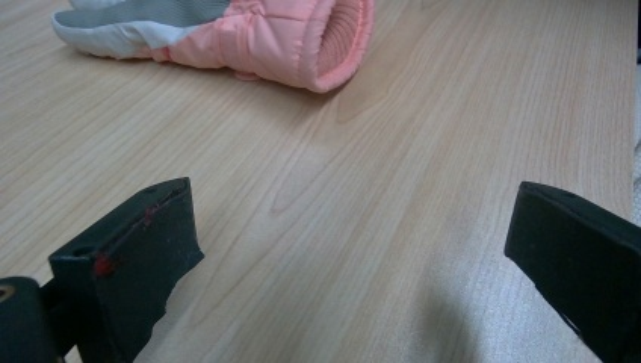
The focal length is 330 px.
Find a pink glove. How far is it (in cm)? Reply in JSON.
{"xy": [292, 41], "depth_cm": 14.9}
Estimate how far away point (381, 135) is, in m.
0.159
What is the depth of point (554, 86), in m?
0.175
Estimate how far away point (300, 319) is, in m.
0.110
